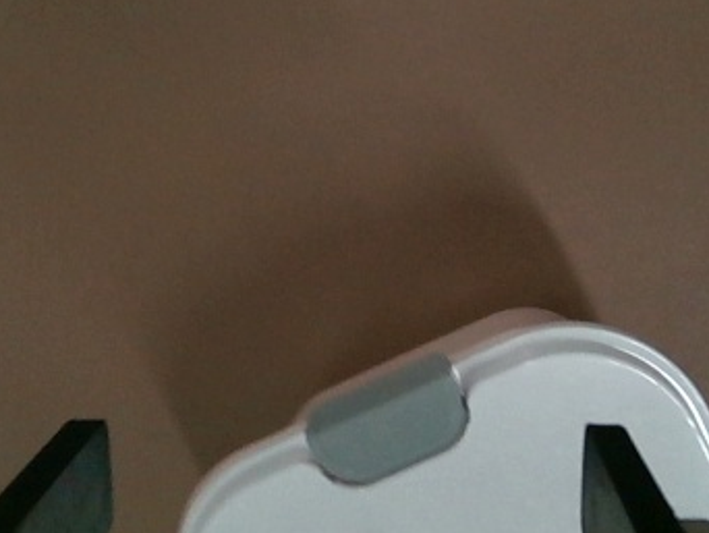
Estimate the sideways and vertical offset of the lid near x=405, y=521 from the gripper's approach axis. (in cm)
right 1.4, then down 9.8
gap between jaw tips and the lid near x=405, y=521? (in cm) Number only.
18.2
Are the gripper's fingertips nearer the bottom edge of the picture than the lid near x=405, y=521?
no
